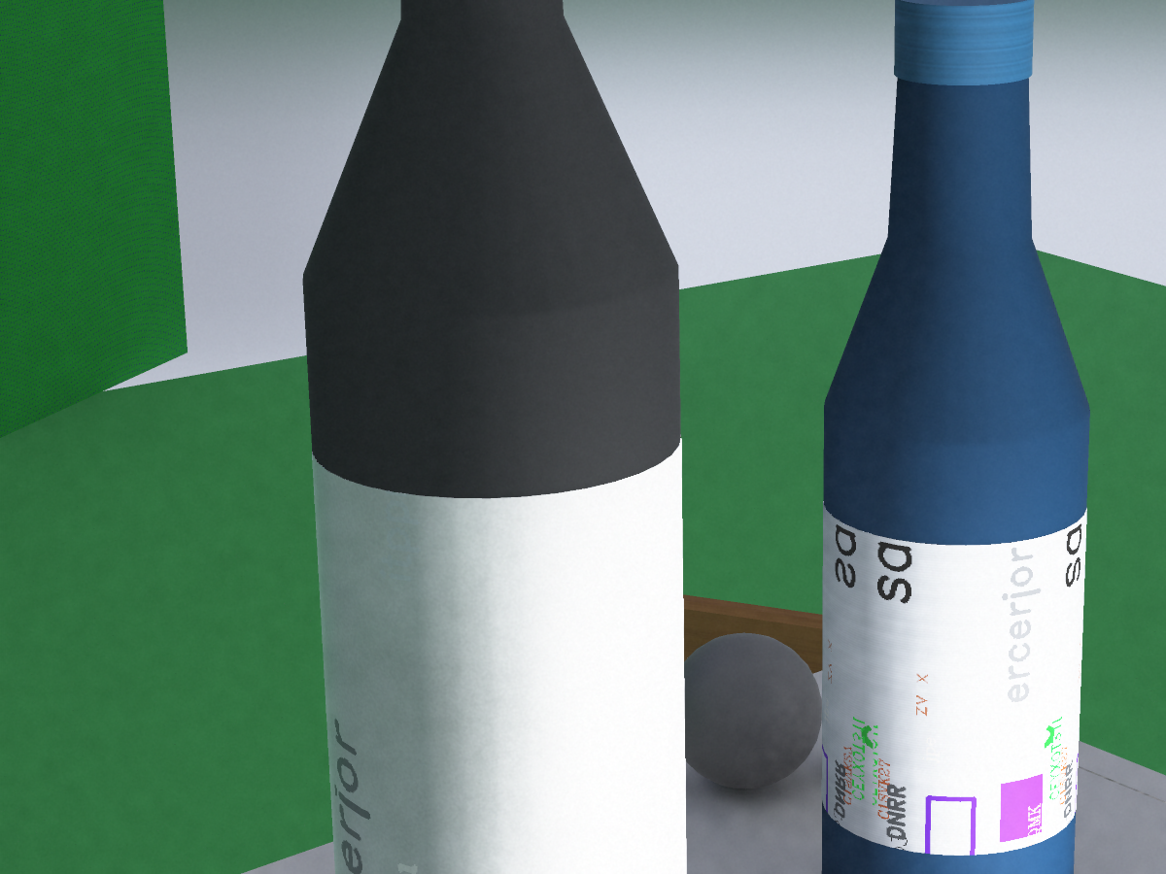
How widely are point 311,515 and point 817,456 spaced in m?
1.010

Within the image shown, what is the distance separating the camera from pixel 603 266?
1.675ft

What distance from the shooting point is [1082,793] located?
72.9cm

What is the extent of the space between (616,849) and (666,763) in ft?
0.069

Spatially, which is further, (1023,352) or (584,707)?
(1023,352)

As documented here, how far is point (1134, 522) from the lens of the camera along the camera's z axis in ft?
15.812

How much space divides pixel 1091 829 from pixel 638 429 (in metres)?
0.247

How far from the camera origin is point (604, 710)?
1.749 ft

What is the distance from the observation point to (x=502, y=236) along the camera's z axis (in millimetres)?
504

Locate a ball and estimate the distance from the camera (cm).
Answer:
(749, 710), 71.4 cm

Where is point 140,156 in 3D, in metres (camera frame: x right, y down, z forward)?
(-0.968, -0.613, 5.823)

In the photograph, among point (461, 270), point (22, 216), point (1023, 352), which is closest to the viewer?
point (461, 270)

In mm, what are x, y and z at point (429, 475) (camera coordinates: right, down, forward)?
(-30, 7, 513)

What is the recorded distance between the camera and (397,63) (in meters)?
0.516

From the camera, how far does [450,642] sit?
523 mm

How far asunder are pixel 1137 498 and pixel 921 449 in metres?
4.473

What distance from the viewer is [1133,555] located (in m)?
4.654

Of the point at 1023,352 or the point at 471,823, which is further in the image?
the point at 1023,352
